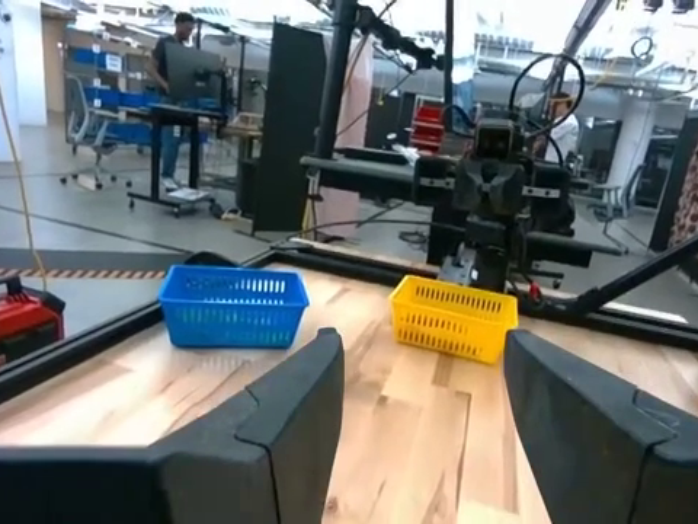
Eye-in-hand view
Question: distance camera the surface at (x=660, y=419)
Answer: Approximately 61 mm.

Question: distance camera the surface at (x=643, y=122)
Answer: Approximately 4508 mm.

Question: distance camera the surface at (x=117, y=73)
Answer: Approximately 4939 mm.

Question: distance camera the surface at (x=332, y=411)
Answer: Approximately 90 mm.

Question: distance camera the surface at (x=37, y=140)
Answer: Approximately 5395 mm.

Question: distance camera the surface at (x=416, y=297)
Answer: Approximately 653 mm.

